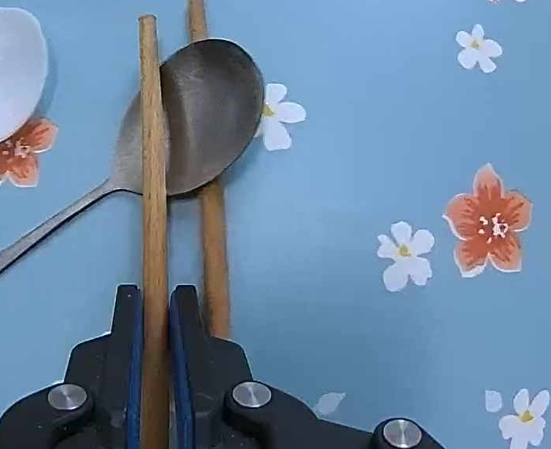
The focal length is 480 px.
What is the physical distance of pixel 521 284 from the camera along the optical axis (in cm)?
13.4

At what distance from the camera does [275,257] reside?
5.32 inches

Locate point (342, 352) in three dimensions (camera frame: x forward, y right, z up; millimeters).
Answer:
(131, 20, -35)

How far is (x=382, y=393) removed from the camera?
0.129 m

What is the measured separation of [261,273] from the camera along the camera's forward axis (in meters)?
0.134

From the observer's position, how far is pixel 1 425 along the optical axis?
0.213ft

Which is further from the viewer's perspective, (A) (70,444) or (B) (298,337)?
(B) (298,337)

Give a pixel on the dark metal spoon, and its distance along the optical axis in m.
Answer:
(202, 115), 0.133 m

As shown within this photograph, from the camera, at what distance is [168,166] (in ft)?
0.436

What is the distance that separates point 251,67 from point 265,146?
2.3 centimetres

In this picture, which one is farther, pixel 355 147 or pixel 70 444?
pixel 355 147

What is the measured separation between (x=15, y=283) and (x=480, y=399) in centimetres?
14.6

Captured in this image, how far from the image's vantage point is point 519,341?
0.131 meters

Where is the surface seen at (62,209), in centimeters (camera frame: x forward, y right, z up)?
(13.7, -6.5, 0.4)

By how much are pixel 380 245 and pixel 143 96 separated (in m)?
0.080

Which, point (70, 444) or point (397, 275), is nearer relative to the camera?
point (70, 444)

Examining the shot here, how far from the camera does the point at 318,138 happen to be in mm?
140
